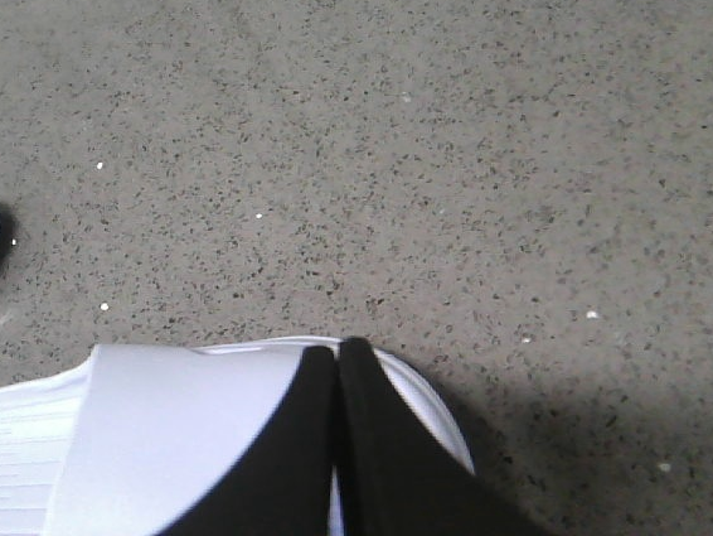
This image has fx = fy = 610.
the slipper seen at (111, 447) lateral position vs fingertips:
2.8 inches left
Up/down (gripper camera) from the gripper axis to the slipper seen at (111, 447):
down
the slipper seen at (111, 447) ahead of fingertips along the approach axis:
2.3 inches
